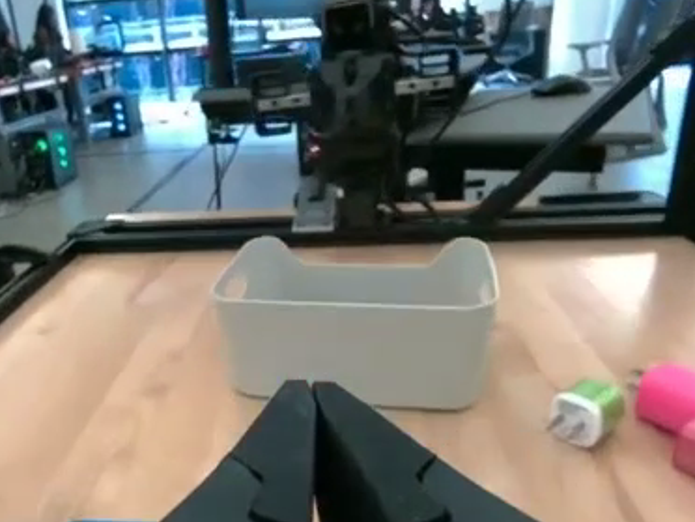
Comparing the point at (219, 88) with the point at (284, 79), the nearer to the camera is the point at (284, 79).
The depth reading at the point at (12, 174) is 361.9 centimetres.
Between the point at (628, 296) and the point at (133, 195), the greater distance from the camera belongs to the point at (133, 195).
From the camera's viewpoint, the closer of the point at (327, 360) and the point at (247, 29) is the point at (327, 360).
